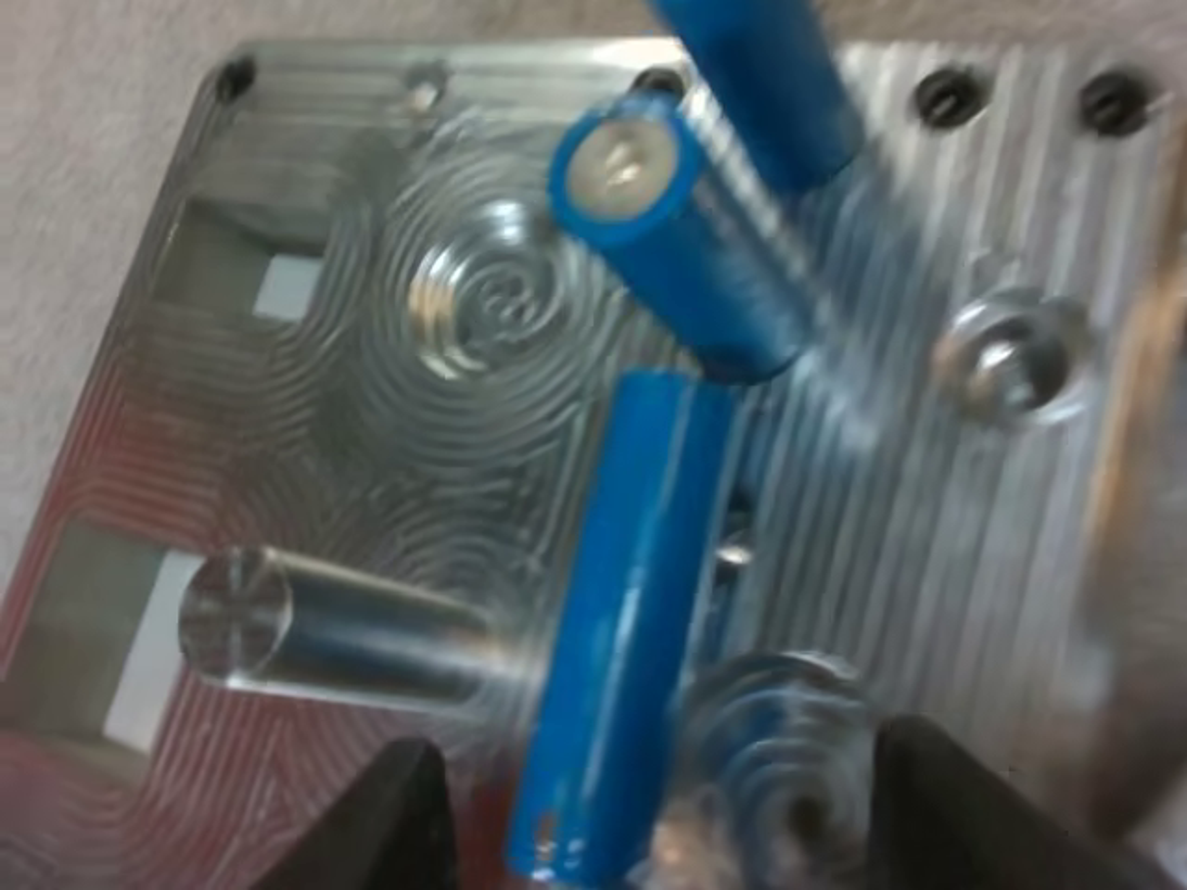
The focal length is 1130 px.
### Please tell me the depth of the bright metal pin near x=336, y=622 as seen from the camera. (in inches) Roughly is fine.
5 inches

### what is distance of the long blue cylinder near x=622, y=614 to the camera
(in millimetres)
139 millimetres

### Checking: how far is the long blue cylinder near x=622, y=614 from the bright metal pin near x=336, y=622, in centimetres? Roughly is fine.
3 centimetres

